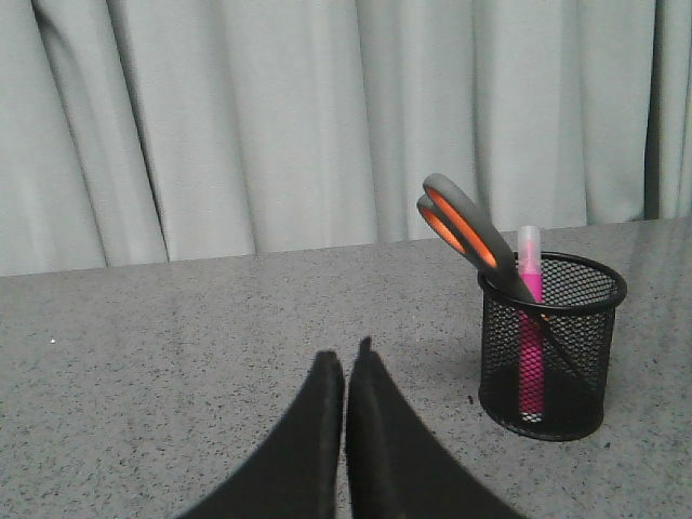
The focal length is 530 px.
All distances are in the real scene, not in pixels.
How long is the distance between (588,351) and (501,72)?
422mm

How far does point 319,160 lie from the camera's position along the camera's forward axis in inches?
25.24

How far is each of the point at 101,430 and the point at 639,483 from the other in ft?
1.120

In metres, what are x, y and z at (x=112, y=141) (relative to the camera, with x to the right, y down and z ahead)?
(-0.259, -0.108, 0.597)

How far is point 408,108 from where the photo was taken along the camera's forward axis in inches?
24.97

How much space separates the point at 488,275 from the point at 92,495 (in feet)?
0.885

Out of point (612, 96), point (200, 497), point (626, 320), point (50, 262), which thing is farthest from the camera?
point (612, 96)

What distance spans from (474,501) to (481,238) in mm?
248

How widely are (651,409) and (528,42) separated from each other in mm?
431

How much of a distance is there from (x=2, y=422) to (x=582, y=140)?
0.669m

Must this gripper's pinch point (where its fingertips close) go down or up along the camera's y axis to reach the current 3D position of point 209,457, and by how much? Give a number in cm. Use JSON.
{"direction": "down", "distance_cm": 10.6}

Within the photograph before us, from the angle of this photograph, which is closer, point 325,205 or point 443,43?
point 443,43

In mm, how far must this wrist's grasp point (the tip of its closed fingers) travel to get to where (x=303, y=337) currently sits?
364

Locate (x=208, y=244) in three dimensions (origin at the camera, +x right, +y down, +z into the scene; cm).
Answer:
(-17.0, 0.9, 65.7)

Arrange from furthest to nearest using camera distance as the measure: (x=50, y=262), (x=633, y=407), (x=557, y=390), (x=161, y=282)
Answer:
(x=50, y=262)
(x=161, y=282)
(x=633, y=407)
(x=557, y=390)

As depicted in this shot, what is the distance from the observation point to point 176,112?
59.3 cm

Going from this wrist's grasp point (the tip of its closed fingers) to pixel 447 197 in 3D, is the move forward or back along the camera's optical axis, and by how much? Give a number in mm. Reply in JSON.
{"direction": "forward", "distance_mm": 188}

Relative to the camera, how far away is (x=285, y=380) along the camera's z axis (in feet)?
1.362

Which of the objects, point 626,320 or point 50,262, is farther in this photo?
point 50,262

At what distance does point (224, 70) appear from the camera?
0.607 metres

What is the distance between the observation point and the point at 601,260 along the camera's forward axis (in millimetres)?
607

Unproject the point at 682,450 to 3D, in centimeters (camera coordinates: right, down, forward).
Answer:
(20.4, 12.9, 32.6)

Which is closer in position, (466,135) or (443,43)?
(443,43)

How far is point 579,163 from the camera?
0.688m

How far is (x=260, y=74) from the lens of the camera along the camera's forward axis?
62.8cm

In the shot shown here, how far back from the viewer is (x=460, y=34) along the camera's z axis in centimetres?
61.9

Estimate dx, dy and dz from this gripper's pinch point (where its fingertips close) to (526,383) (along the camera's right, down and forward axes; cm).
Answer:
(11.3, 5.8, 21.9)
